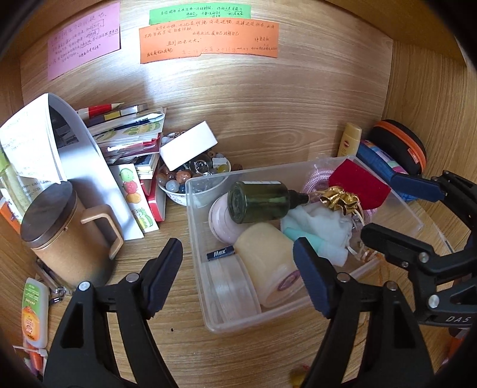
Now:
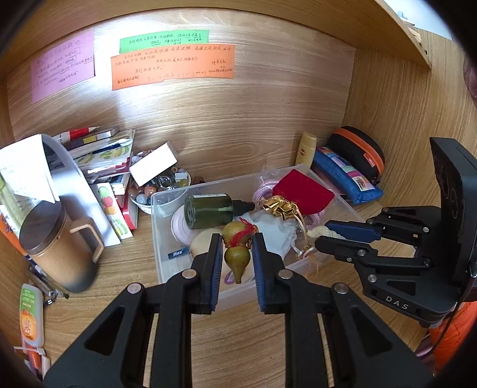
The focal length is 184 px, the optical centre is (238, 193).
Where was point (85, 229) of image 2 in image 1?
[100, 219]
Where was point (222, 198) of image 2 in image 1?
[275, 186]
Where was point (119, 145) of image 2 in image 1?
[148, 121]
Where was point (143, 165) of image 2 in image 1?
[176, 145]
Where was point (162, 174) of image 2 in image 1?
[197, 158]
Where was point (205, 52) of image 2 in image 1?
[247, 28]
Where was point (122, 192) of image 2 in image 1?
[149, 177]
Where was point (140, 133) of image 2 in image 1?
[172, 112]
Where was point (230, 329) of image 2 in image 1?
[276, 344]
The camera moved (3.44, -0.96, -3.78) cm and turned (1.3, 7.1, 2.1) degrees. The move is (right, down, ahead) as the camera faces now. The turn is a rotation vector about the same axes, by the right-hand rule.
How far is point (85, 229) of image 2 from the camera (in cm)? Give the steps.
Same point in image 1: (100, 219)
Lens distortion: too large to triangulate
Estimated depth: about 18.5 cm
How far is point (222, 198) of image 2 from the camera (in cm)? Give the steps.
Same point in image 1: (275, 186)
Lens distortion: small
Without the rotation = (275, 186) rotated by (-1.3, -7.1, -2.1) degrees = (252, 189)
Disparity in x = 252 - 222 = 30 px
Pixels from centre = 252 - 238 = 14 px
Depth = (focal length * move right - pixels from centre * move ahead) / disparity = (184 * 3.44 - 14 * (-3.78)) / 30 = (632.96 - (-52.92)) / 30 = 685.88 / 30 = 22.9 cm
